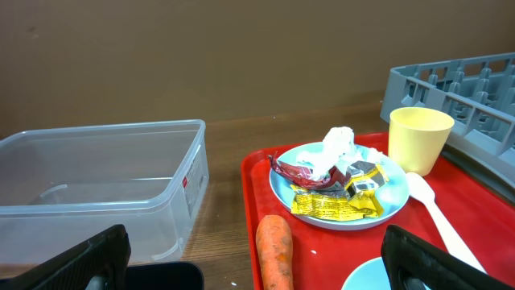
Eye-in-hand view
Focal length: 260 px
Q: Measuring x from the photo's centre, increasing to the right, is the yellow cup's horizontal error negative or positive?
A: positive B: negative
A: A: positive
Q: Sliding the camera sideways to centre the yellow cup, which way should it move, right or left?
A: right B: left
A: A: right
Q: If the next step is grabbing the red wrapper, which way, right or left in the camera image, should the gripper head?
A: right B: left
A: A: right
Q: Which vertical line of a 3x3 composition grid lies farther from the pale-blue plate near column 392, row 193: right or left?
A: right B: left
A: B: left
